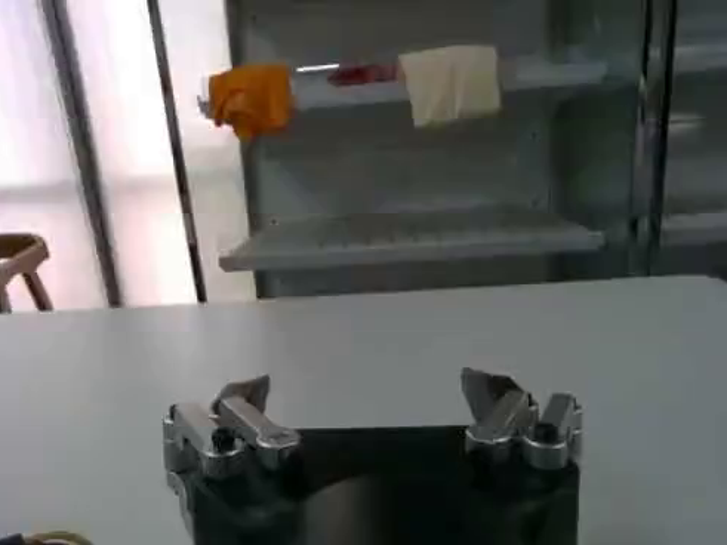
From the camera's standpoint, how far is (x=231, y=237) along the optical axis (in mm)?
1781

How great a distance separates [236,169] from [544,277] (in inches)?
42.27

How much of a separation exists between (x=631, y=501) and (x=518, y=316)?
27.3 cm

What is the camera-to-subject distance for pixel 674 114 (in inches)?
53.74

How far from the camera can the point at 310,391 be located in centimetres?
39.3

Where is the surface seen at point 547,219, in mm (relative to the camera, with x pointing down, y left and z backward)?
(-136, -476, -1280)

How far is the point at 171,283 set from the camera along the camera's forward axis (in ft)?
6.203

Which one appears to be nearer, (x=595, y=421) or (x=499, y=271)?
(x=595, y=421)

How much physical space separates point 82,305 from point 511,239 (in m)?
1.715

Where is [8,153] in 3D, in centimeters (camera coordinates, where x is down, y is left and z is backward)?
(-45.4, 135.7, -184.3)

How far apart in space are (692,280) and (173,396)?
57.7 cm

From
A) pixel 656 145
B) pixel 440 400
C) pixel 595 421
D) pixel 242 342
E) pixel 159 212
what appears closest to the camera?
pixel 595 421

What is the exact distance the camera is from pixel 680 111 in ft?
4.470

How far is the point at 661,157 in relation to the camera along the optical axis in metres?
0.978

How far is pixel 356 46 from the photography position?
1.427 metres

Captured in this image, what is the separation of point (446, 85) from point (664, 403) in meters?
0.874

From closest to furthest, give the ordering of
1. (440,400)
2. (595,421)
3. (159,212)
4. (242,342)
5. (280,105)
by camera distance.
(595,421), (440,400), (242,342), (280,105), (159,212)

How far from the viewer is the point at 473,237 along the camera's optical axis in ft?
3.868

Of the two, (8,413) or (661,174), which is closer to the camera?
(8,413)

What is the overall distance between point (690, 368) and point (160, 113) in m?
1.771

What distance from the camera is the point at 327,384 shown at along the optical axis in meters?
0.402

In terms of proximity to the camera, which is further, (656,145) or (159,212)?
(159,212)

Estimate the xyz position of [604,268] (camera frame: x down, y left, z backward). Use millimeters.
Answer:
(-9, -574, -1171)
